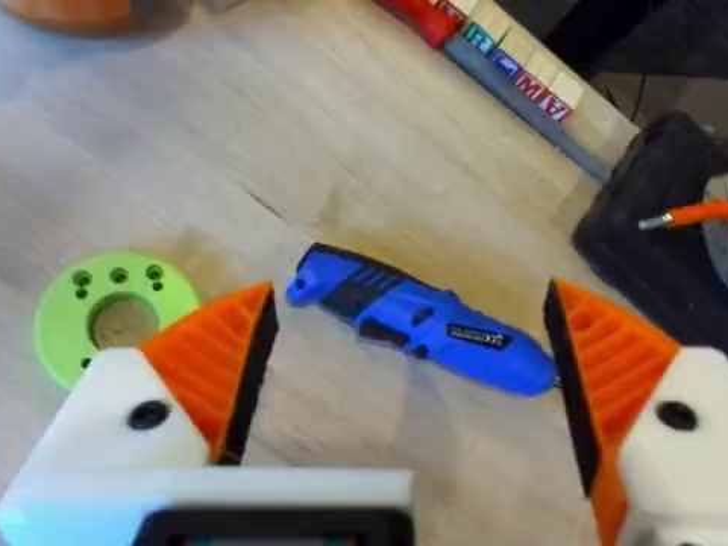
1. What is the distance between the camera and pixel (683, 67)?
Its depth is about 1.980 m.
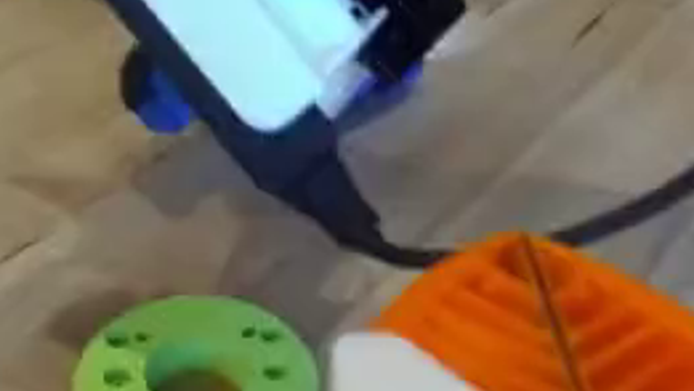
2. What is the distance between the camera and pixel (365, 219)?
Its depth is about 0.279 m.
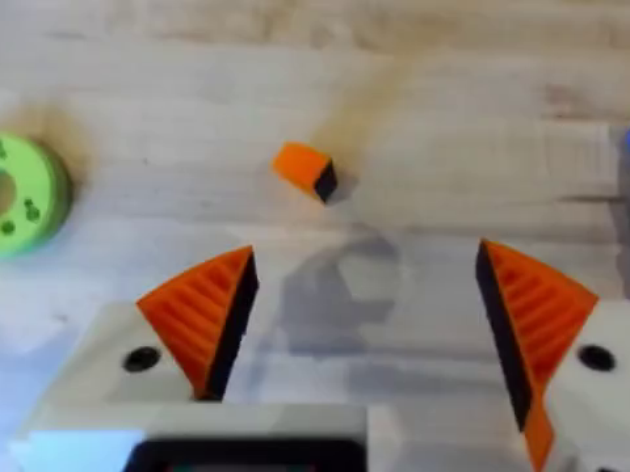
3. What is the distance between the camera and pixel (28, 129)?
Its depth is about 0.371 m.
